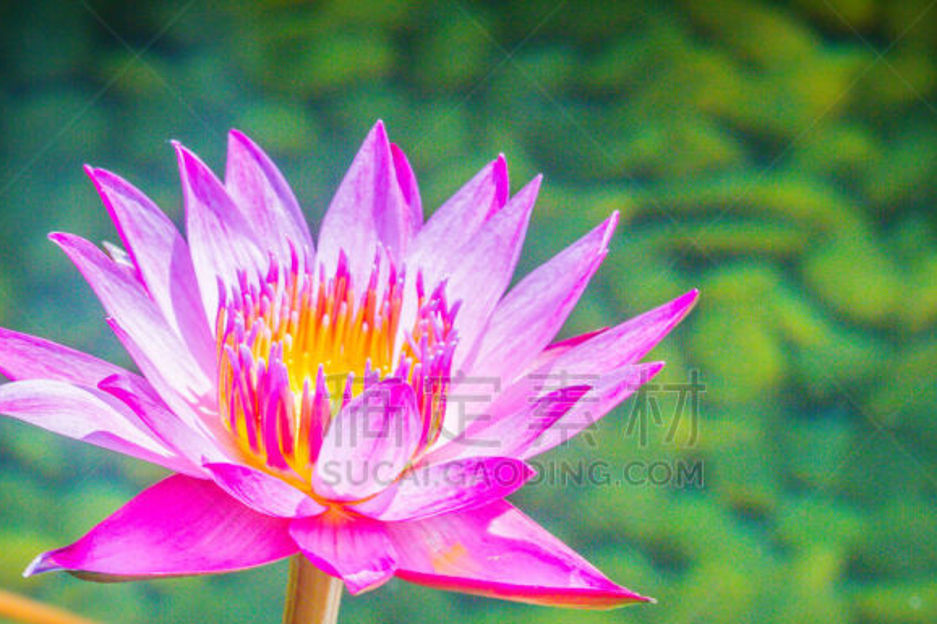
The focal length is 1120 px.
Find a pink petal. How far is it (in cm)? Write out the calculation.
Location: (175, 537)
Edges: (26, 569), (286, 524)
Apparent span = sqrt((286 - 26)^2 + (569 - 524)^2) = 264 px
Real span: about 4.2 cm
Depth = focal length * real span / apparent span = 1120 * 4.2 / 264 = 17.8 cm
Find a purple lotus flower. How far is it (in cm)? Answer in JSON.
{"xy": [328, 376], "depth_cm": 21.6}
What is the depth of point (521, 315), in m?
0.218
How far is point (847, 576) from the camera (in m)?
0.290
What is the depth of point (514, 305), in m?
0.219
